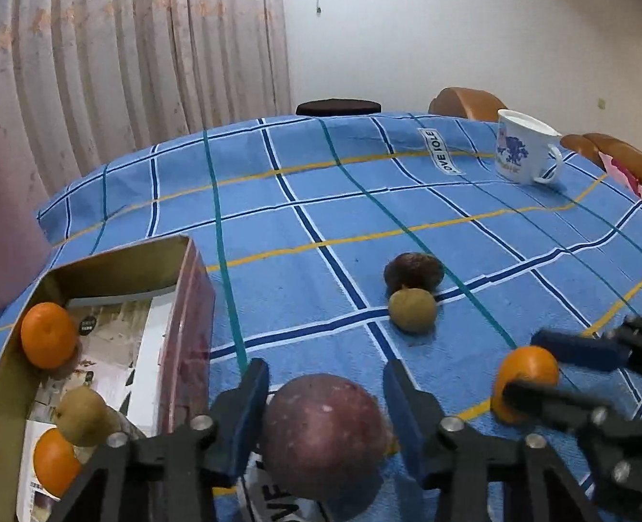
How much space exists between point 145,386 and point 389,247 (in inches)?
7.83

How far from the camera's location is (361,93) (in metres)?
2.243

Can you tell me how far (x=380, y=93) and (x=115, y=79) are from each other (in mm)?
2050

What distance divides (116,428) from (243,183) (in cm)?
29.5

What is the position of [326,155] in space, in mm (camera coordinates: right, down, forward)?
(6, -136, 364)

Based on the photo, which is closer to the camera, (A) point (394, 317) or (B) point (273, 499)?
(B) point (273, 499)

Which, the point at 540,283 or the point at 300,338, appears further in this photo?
the point at 540,283

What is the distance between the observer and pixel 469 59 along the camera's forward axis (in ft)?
5.841

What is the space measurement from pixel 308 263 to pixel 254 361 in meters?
0.117

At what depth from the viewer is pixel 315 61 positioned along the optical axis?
6.969 ft

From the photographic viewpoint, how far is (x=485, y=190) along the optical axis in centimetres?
32.4

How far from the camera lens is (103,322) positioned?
17.7 centimetres

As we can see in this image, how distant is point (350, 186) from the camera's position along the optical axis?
12.68 inches

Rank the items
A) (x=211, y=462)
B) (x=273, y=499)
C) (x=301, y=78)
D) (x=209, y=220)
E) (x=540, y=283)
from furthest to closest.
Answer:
(x=301, y=78) > (x=209, y=220) > (x=540, y=283) > (x=273, y=499) > (x=211, y=462)

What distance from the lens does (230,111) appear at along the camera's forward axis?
1617 millimetres

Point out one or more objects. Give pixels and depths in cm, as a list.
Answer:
- open box (191, 295): 14.7 cm
- dark purple round fruit (321, 434): 7.8 cm
- dark wrinkled fruit (412, 272): 16.8 cm
- greenish-brown fruit (412, 309): 15.5 cm

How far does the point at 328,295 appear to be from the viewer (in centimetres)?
19.1

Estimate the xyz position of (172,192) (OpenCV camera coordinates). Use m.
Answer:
(-0.182, -0.088, 0.326)
